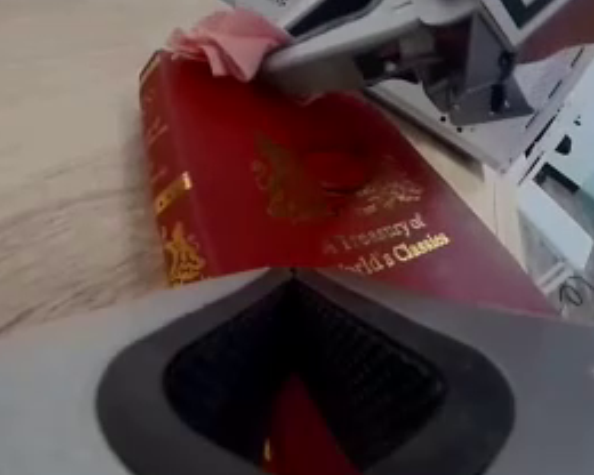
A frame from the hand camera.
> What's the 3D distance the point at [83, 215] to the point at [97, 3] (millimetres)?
Looks like 279 mm.
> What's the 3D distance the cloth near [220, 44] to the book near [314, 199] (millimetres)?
Looks like 100 mm.
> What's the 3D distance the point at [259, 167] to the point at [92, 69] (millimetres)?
Looks like 176 mm.
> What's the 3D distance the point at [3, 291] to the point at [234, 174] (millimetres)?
Looks like 108 mm.
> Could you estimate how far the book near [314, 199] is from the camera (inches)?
Roughly 6.0 in.
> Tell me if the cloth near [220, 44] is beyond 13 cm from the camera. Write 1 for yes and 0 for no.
1
